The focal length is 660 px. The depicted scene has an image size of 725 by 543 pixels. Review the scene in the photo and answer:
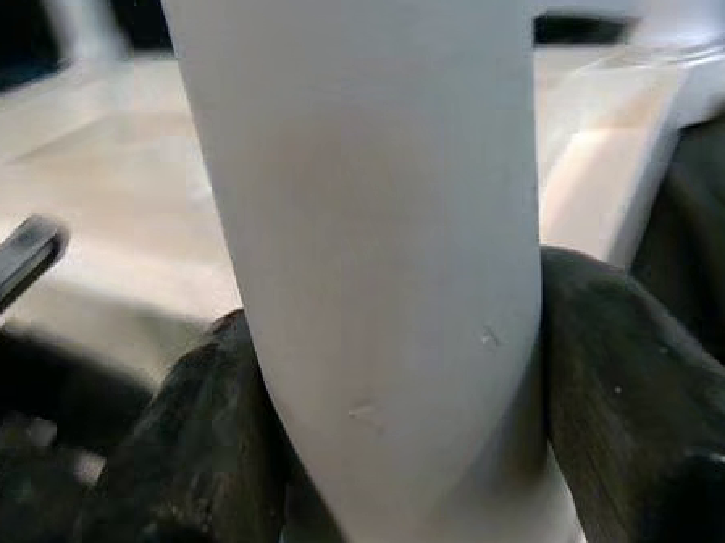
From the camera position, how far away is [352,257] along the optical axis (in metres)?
0.061

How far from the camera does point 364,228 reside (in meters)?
0.060

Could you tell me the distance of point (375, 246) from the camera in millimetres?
61

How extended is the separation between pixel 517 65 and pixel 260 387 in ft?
0.142

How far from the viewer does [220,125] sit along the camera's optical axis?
61mm

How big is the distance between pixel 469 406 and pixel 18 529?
0.285 ft

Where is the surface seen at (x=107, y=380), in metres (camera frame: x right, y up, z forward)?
(-0.058, -0.024, 0.148)

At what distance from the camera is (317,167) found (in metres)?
0.058

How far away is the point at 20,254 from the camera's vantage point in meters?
0.149

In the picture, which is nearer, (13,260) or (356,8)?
(356,8)

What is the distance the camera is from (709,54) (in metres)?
0.355

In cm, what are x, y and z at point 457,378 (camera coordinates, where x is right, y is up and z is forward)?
(1.0, -1.1, 6.7)

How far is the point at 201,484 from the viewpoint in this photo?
0.061m

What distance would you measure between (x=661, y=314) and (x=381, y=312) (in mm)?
31

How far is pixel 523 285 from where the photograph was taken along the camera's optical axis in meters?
0.068

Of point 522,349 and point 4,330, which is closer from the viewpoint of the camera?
point 522,349

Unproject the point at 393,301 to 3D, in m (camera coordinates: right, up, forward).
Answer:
(0.003, -0.003, 0.063)

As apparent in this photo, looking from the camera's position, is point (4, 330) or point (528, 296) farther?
point (4, 330)

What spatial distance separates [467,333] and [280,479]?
0.030 metres
